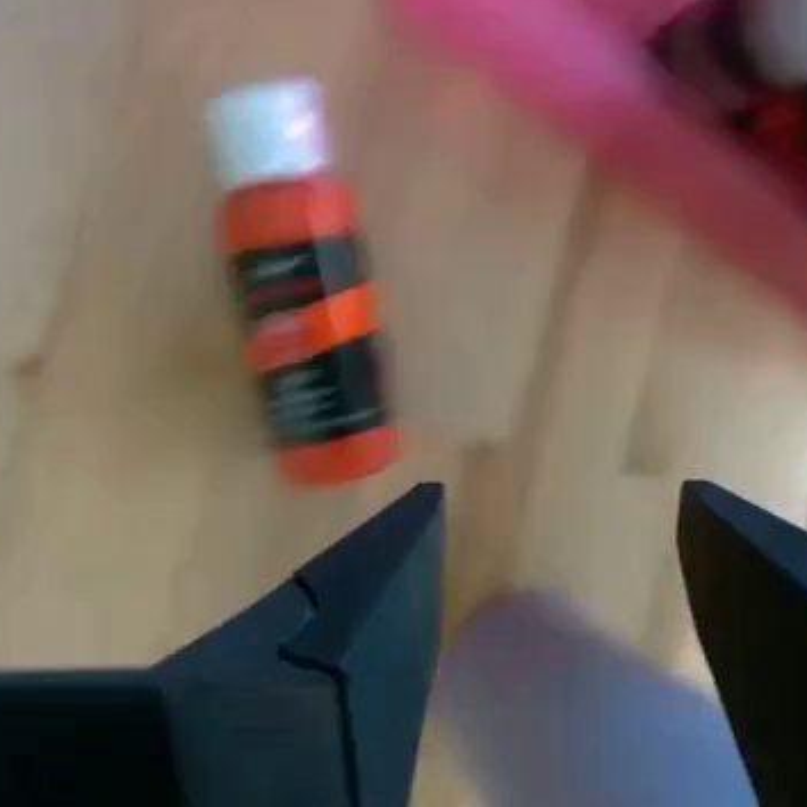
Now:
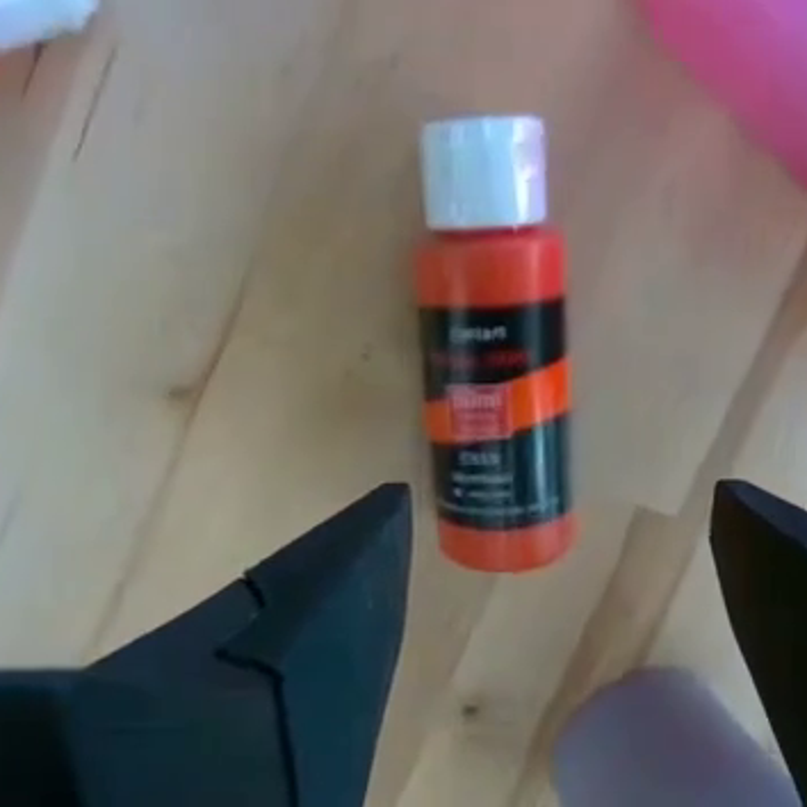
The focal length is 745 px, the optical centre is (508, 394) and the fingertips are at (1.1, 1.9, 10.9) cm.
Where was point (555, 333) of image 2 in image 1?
[350, 265]
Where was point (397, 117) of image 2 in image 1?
[195, 101]
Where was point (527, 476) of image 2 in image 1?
[340, 389]
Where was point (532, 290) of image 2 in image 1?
[320, 226]
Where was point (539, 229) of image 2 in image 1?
[321, 175]
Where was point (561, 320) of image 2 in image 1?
[357, 255]
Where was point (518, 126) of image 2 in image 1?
[288, 88]
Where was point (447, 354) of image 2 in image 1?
[254, 292]
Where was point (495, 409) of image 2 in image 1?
[301, 331]
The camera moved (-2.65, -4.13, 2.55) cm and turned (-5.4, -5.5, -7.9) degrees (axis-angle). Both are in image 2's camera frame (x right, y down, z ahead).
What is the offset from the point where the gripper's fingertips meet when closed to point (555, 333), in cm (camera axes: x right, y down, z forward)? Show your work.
Same point in image 1: (350, 265)
Lens distortion: small
Corrected for the turn = (350, 265) rotated by (5.4, 5.5, 7.9) degrees = (445, 178)
Parallax in y = 178 - 333 = -155 px
Pixels from centre = 178 - 394 = -216 px
Depth = (focal length × move down - pixels from centre × move ahead) / parallax = (745 × (-4.13) - (-216) × 2.55) / (-155) = (-3076.85 - (-550.8)) / (-155) = -2526.05 / (-155) = 16.3 cm
Right of the camera = (x - centre x) × depth / focal length = (555 - 508) × 16.3 / 745 = 1.0 cm
Down from the camera = (y - centre y) × depth / focal length = (333 - 394) × 16.3 / 745 = -1.3 cm
Offset = (right, down, depth) - fingertips = (1.0, -1.3, 16.3) - (1.1, 1.9, 10.9) = (-0.1, -3.2, 5.4) cm
Is that point where the fingertips would close? no
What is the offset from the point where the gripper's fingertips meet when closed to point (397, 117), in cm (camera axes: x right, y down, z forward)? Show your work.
Same point in image 1: (195, 101)
Lens distortion: small
Corrected for the turn = (195, 101) rotated by (5.4, 5.5, 7.9) degrees = (312, -9)
Parallax in y = -9 - 117 = -126 px
Pixels from centre = -9 - 394 = -403 px
Depth = (focal length × move down - pixels from centre × move ahead) / parallax = (745 × (-4.13) - (-403) × 2.55) / (-126) = (-3076.85 - (-1027.65)) / (-126) = -2049.2 / (-126) = 16.3 cm
Right of the camera = (x - centre x) × depth / focal length = (397 - 508) × 16.3 / 745 = -2.4 cm
Down from the camera = (y - centre y) × depth / focal length = (117 - 394) × 16.3 / 745 = -6.1 cm
Offset = (right, down, depth) - fingertips = (-2.4, -6.1, 16.3) - (1.1, 1.9, 10.9) = (-3.5, -8.0, 5.4) cm
Is that point where the fingertips would close? no
